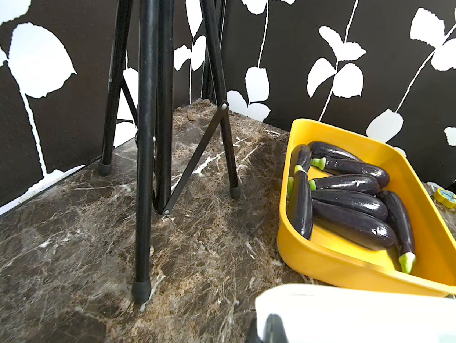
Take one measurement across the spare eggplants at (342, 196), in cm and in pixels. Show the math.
True size ≈ 12.0 cm
Edges: (317, 189), (388, 211)
Size in the image = √((388 - 317)² + (211 - 189)²) = 74 px
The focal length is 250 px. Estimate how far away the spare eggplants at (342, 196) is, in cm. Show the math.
Depth = focal length · true size / size in the image = 250 · 12.0 / 74 = 40.5 cm
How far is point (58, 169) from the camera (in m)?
0.374
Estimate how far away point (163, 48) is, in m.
0.227
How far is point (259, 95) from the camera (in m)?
0.716
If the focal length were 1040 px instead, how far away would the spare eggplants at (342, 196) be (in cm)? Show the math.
Depth = focal length · true size / size in the image = 1040 · 12.0 / 74 = 168.6 cm
